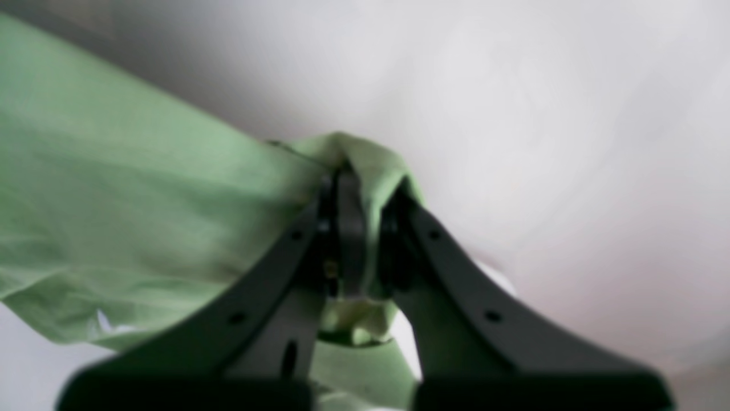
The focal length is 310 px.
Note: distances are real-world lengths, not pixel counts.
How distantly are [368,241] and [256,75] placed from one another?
0.334m

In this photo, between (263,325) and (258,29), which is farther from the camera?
(258,29)

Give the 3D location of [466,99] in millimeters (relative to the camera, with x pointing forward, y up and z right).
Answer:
(401, 137, 128)

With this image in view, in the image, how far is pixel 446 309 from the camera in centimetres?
6.6

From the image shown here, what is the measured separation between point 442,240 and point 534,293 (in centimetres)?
76.6

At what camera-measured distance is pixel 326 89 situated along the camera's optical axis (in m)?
0.377

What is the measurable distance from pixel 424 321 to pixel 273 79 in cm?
35.5

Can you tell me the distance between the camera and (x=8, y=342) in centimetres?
33.3

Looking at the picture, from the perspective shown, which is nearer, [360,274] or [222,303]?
[222,303]

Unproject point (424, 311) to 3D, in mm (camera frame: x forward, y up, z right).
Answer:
(80, -27, 15)

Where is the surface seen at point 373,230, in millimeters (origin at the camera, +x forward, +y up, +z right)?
(93, -7, 2)

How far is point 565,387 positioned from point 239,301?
0.055m

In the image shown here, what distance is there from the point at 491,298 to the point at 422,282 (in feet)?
0.066

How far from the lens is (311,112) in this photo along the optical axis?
15.77 inches

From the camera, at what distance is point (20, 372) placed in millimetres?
326

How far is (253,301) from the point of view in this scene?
0.062 m

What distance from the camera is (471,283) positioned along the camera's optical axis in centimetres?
6.7

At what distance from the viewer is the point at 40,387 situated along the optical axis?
32.7cm

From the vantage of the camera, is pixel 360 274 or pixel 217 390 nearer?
pixel 217 390

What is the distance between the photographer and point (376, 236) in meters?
0.094

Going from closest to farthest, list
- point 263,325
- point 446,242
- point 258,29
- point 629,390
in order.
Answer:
point 629,390
point 263,325
point 446,242
point 258,29

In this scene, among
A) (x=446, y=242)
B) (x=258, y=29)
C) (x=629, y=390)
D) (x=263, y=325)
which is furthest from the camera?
(x=258, y=29)

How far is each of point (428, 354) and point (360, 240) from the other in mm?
36
